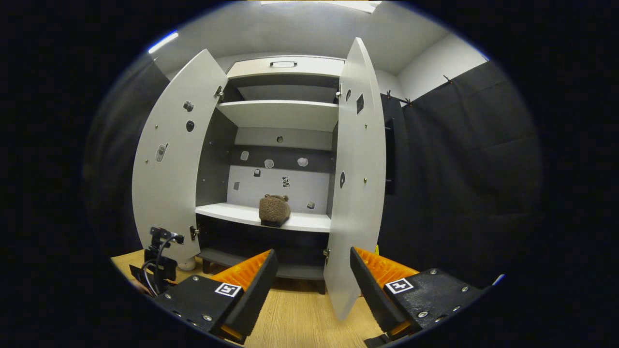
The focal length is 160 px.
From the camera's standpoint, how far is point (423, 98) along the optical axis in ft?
2.524

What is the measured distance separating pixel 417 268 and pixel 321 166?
0.947 meters

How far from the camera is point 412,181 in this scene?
0.879 metres

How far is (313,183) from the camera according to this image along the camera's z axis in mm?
741

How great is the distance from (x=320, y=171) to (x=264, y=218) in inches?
16.51

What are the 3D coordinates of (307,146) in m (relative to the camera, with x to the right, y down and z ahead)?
(-0.014, -0.177, 0.751)

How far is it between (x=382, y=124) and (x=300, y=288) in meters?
0.627

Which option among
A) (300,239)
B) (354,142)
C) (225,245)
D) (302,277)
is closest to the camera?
(354,142)

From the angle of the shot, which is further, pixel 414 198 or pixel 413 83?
pixel 413 83

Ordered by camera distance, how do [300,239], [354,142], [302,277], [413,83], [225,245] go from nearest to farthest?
[354,142] < [302,277] < [225,245] < [300,239] < [413,83]

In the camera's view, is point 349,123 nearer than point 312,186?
Yes

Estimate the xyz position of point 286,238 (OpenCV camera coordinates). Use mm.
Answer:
(-119, 341, 703)

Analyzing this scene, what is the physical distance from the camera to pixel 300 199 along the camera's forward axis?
733mm

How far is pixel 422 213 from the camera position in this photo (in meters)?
0.748

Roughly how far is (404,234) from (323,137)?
0.859 m

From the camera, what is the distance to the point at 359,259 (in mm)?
119

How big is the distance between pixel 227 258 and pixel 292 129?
0.720 meters

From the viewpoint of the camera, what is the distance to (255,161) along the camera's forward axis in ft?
2.412

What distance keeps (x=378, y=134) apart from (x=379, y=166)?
5.0cm

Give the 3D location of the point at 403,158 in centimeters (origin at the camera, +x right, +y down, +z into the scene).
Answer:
(61.7, -14.3, 89.6)

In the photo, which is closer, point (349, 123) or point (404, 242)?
point (349, 123)

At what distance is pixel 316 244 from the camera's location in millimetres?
686

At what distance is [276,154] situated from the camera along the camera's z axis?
742mm
